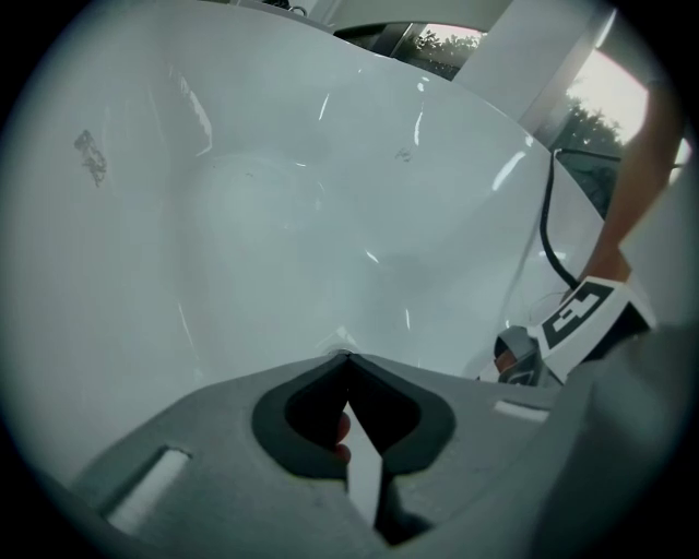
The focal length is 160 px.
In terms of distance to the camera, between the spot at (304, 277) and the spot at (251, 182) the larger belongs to the spot at (251, 182).
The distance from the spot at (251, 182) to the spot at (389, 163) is 347 millimetres.
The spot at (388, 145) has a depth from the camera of 330 millimetres.
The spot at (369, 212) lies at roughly 363 millimetres from the camera.
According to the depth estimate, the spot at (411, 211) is 326 millimetres from the camera.
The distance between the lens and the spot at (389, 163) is 338 millimetres.
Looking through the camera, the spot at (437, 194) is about 299 millimetres away.
